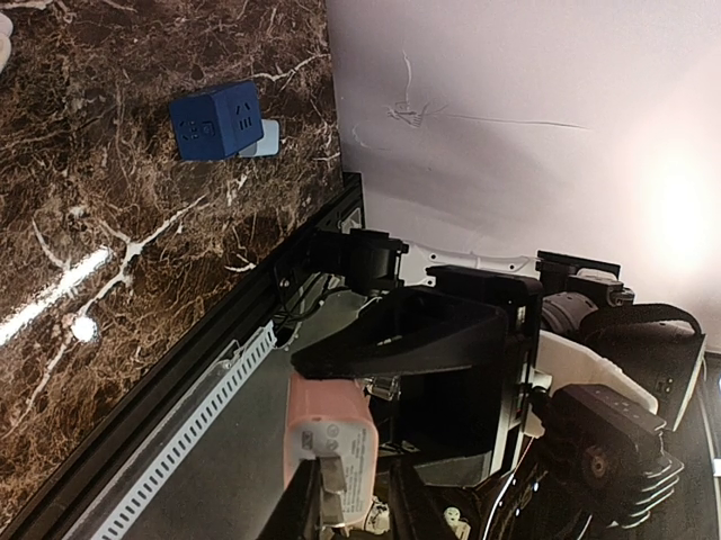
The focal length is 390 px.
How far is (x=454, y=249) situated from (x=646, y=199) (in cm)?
37.5

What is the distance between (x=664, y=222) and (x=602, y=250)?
13.0cm

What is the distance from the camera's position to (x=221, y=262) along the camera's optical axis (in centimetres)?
41.1

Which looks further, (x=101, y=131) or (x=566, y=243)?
(x=566, y=243)

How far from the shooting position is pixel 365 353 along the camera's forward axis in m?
0.132

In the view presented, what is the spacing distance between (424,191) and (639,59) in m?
0.445

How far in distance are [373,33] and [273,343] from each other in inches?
20.30

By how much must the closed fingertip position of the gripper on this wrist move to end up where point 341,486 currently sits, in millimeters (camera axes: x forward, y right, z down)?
(12, -5, 11)

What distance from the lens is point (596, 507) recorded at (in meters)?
0.092

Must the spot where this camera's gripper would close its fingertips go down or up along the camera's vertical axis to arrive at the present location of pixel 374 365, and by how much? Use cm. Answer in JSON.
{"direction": "up", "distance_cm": 2.2}

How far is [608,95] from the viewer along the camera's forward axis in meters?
0.454

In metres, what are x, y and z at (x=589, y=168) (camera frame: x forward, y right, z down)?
(0.530, 0.387, -0.167)

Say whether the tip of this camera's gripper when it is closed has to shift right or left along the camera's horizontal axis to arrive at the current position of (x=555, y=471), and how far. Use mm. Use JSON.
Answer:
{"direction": "right", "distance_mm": 72}

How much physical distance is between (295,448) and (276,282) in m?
0.418

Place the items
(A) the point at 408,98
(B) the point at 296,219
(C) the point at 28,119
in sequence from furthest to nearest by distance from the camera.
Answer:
(A) the point at 408,98 → (B) the point at 296,219 → (C) the point at 28,119

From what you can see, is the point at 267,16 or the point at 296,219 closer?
the point at 267,16

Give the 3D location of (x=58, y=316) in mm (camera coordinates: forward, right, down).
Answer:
(235, -223, 35)

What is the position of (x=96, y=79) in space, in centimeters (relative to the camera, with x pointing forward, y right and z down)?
(22.6, -19.4, -14.7)

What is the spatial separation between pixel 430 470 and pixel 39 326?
278mm

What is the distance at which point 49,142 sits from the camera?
20.5cm

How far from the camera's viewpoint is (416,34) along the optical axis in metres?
0.529

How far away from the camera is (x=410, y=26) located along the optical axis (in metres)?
0.524

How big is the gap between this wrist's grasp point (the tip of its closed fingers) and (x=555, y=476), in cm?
7.8

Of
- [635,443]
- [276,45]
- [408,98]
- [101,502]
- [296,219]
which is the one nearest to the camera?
[635,443]

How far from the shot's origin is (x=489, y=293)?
16.5 centimetres

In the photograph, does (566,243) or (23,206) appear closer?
(23,206)

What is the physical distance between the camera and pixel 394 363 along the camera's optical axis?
0.131 meters
